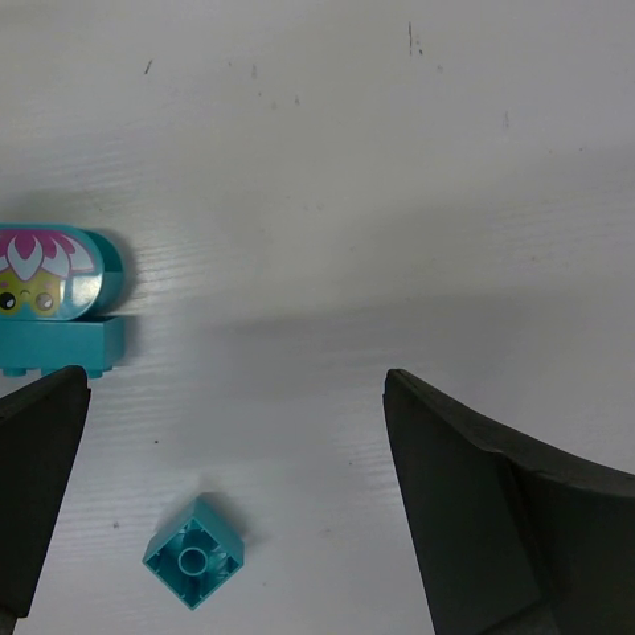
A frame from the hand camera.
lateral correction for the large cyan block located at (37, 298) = left
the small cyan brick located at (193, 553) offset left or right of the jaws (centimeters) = 2.1 left
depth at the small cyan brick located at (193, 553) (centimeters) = 23.0
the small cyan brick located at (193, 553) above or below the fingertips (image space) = below
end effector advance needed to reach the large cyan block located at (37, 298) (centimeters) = 5.4
